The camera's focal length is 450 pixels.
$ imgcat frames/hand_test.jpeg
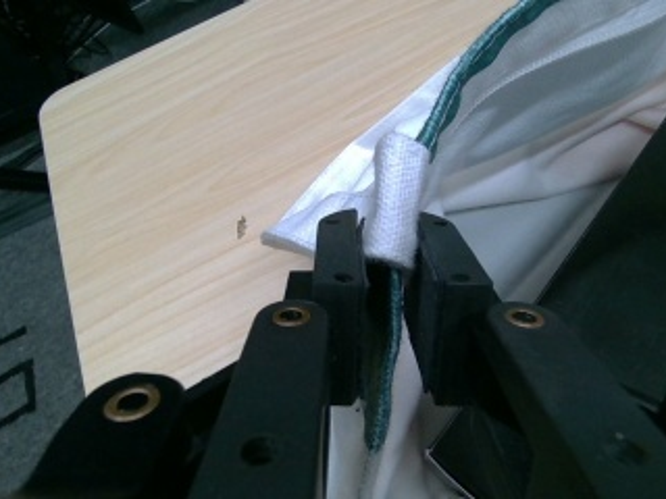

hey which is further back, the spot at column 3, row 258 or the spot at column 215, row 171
spot at column 3, row 258
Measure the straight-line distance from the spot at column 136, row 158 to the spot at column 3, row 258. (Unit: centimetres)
107.9
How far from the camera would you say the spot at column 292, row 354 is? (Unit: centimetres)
6.6
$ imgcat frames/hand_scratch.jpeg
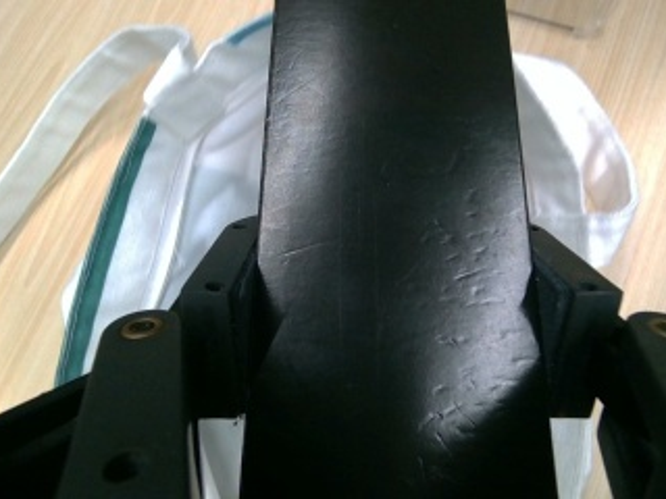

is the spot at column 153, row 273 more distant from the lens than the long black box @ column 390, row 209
Yes.
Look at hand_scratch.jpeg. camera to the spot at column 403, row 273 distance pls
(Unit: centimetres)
8.5
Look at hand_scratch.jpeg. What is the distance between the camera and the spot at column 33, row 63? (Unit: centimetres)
32.0
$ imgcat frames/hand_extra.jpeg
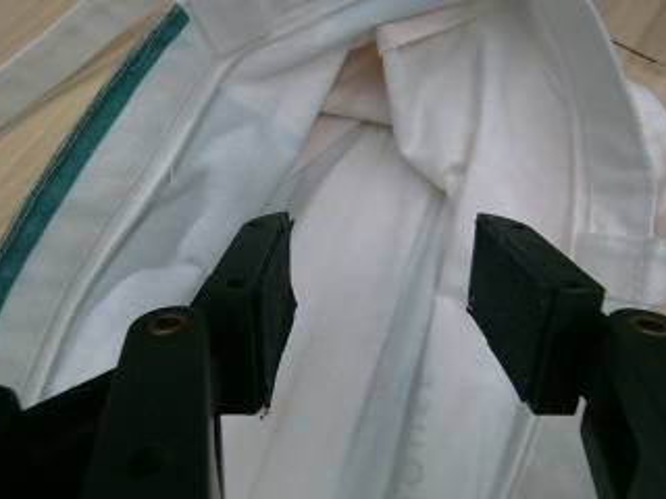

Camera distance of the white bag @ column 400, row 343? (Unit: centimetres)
19.7
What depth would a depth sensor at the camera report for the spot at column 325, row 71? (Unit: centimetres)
20.7
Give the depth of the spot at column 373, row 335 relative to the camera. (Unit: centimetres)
20.5
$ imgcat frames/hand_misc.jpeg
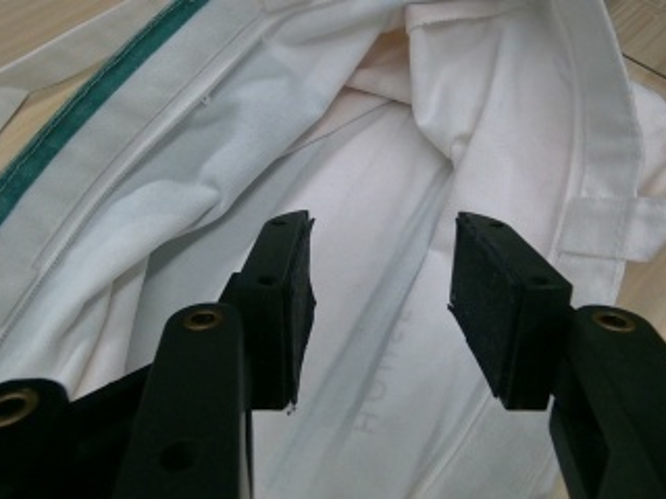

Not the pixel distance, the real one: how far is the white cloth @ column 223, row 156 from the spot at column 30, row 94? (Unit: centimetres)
17.9
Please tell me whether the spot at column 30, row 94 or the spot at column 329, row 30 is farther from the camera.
spot at column 30, row 94
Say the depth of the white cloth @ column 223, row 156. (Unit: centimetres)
21.2
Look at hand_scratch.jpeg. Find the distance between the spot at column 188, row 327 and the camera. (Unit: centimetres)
7.6
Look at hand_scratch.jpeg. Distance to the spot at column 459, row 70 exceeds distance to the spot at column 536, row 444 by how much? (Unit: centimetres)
2.2
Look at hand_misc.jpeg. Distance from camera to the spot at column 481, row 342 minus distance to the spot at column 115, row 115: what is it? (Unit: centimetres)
-8.7
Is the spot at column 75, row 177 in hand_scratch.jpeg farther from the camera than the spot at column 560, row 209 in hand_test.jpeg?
Yes.
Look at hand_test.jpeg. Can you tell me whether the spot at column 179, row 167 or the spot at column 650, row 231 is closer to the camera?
spot at column 650, row 231
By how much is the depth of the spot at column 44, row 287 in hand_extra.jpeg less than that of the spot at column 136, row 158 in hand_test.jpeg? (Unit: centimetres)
16.4
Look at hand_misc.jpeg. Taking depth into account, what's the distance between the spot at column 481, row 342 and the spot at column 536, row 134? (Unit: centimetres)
14.1
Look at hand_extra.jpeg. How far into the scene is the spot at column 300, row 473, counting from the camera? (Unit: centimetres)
19.1
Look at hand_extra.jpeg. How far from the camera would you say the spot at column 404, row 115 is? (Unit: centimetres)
20.4
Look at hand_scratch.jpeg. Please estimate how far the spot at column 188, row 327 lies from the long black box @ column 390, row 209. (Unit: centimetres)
4.3
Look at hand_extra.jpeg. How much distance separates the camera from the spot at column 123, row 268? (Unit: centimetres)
17.9
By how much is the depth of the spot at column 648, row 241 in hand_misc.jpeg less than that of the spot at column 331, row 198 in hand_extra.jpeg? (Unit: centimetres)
7.4
